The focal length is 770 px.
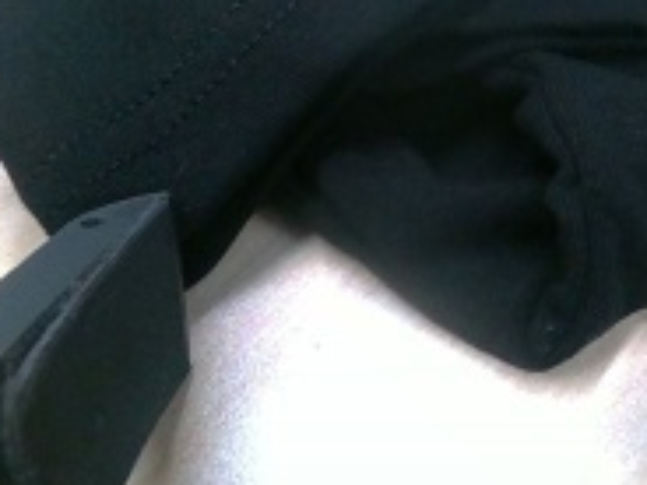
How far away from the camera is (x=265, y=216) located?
0.334ft

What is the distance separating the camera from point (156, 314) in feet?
0.284

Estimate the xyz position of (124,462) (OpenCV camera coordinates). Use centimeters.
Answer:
(-2.1, 2.3, 8.5)

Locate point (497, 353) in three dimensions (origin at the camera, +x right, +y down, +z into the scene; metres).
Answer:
(0.021, 0.013, 0.090)

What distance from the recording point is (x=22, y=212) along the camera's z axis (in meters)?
0.106

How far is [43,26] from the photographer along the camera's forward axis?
0.105m

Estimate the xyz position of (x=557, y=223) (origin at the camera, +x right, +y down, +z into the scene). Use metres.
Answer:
(0.026, -0.002, 0.082)

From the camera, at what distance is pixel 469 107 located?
9.3 cm

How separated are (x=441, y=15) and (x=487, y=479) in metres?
0.057

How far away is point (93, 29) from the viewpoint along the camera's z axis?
0.103m

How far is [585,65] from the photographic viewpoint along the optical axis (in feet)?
0.288

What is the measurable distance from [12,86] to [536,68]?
67mm

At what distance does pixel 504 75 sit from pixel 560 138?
1.2cm

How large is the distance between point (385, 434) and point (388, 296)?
0.018m

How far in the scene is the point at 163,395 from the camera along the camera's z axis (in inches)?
3.65

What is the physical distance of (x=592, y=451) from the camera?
9.4cm
